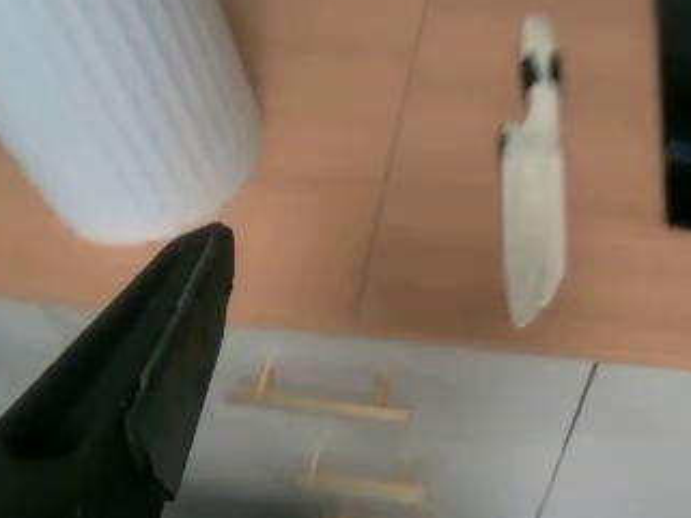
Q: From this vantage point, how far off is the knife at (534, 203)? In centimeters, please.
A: approx. 46.0 cm
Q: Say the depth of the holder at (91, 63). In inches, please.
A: approx. 14.4 in
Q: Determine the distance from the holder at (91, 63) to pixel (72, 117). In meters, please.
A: approx. 0.035 m
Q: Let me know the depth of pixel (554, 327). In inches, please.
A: approx. 16.7 in
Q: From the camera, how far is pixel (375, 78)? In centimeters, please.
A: approx. 55.3 cm
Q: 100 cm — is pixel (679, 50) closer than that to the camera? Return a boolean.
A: true
